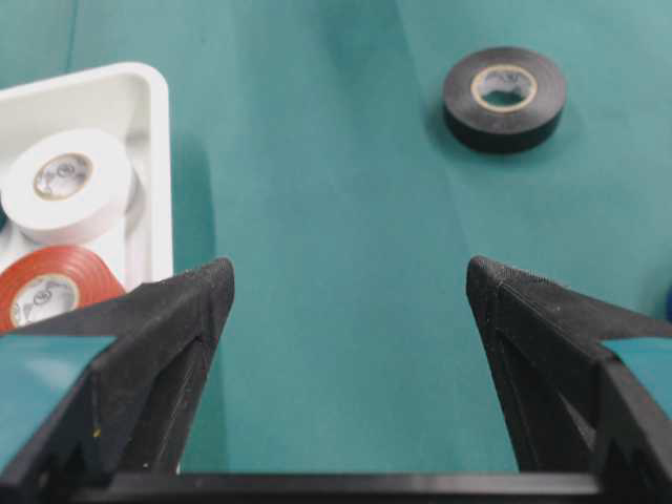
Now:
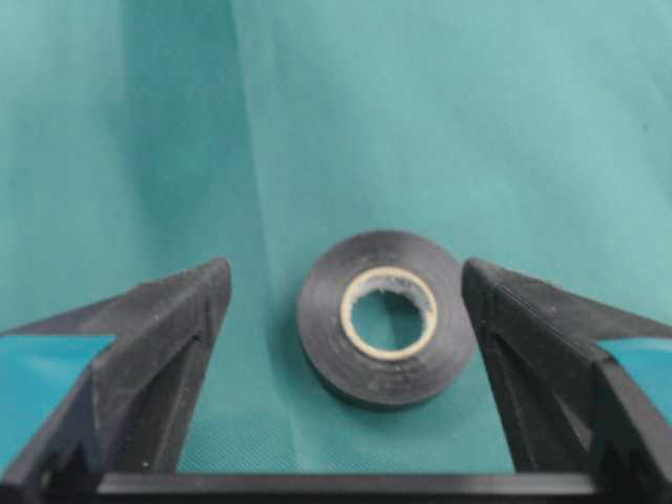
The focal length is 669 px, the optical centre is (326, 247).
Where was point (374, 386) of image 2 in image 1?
[496, 126]
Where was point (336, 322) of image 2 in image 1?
[468, 95]
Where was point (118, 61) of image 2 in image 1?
out of view
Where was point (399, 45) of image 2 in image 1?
out of view
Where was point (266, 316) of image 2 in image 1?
[420, 109]
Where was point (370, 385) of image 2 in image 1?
[493, 125]
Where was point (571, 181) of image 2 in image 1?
[630, 22]
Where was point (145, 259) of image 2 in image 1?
[338, 86]
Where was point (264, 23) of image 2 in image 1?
out of view
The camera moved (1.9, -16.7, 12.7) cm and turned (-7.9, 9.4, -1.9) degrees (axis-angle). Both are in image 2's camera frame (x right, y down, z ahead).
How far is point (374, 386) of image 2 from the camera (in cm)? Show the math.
Match in image 1: (496, 126)
Lens distortion: small
Without the rotation = (496, 126) rotated by (7.9, -9.4, 1.9) degrees = (392, 36)
Shift in y = 36 - 386 = -350 px
Pixels from centre = 36 - 247 = -211 px
Depth = (focal length * move down - pixels from centre * move ahead) / shift = (669 * (-16.7) - (-211) * 12.7) / (-350) = (-11172.3 - (-2679.7)) / (-350) = -8492.6 / (-350) = 24.3 cm
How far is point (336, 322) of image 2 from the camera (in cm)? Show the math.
Match in image 1: (468, 95)
Lens distortion: small
Without the rotation = (468, 95) rotated by (7.9, -9.4, 1.9) degrees = (366, 2)
Shift in y = 2 - 322 = -320 px
Pixels from centre = 2 - 247 = -245 px
Depth = (focal length * move down - pixels from centre * move ahead) / shift = (669 * (-16.7) - (-245) * 12.7) / (-320) = (-11172.3 - (-3111.5)) / (-320) = -8060.8 / (-320) = 25.2 cm
